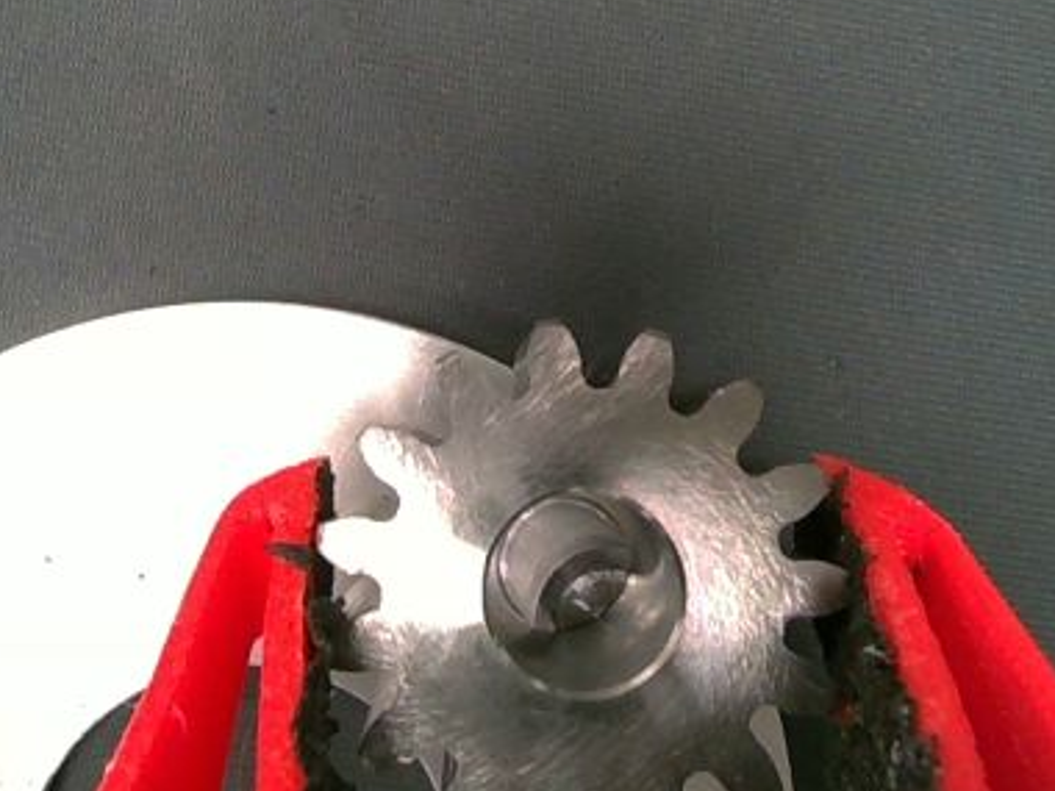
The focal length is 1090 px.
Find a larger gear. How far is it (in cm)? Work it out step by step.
Pixel: (573, 636)
Edge pixels: (355, 652), (786, 555)
Span in the image = sqrt((786 - 355)^2 + (652 - 555)^2) = 442 px
Actual span ≈ 3.4 cm
Distance = focal length * actual span / span in the image = 1090 * 3.4 / 442 = 8.4 cm
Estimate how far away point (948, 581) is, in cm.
8.0
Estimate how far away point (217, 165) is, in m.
0.141
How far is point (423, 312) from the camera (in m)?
0.143
